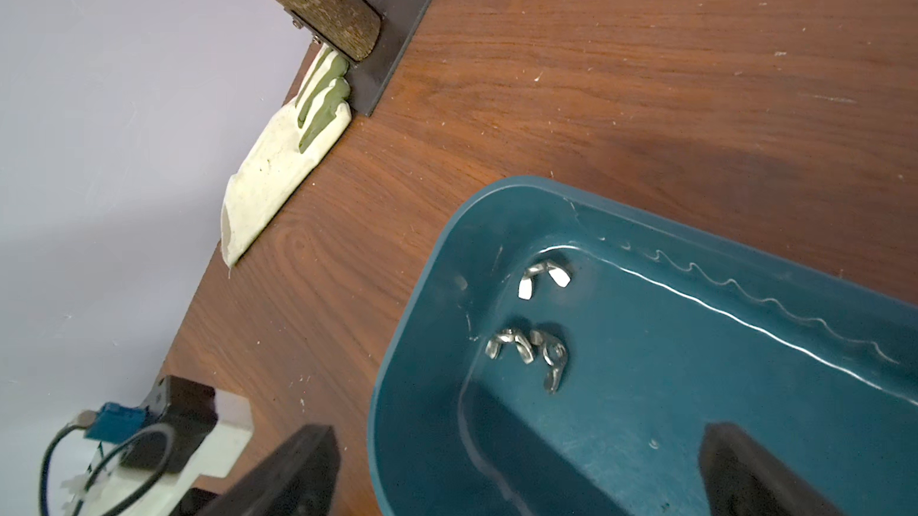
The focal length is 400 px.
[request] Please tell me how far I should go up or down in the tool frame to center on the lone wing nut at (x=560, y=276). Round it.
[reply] 4 cm down.
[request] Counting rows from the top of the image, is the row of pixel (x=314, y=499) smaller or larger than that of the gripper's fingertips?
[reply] Larger.
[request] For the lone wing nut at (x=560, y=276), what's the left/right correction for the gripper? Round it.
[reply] 3 cm right.
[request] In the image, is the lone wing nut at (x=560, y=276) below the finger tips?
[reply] No.
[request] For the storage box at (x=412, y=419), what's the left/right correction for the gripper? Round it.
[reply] 5 cm left.
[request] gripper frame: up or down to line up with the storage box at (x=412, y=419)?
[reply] Down.
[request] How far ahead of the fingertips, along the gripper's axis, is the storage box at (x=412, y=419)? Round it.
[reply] 9 cm.
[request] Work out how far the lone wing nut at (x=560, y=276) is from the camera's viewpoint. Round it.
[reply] 24 cm.
